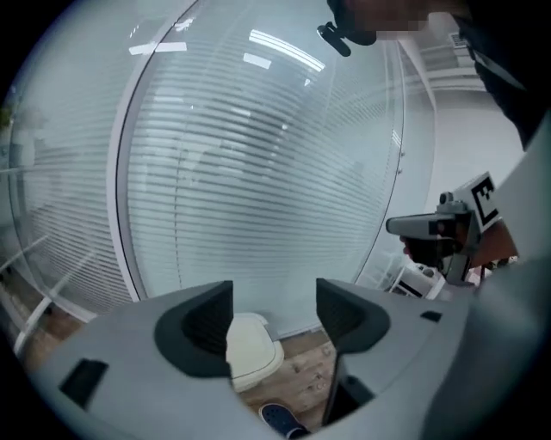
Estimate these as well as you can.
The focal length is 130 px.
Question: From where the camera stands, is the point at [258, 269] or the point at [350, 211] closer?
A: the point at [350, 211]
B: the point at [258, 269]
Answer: B: the point at [258, 269]

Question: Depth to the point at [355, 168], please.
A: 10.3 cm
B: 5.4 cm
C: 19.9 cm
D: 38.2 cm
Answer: D: 38.2 cm

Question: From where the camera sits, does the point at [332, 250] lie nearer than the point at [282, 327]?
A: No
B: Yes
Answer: B: Yes

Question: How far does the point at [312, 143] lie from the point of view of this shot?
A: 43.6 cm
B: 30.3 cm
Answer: B: 30.3 cm

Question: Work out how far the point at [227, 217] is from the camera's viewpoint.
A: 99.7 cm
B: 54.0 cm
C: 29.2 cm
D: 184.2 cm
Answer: C: 29.2 cm

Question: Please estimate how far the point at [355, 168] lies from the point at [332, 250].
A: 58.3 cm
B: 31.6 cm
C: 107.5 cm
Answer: B: 31.6 cm

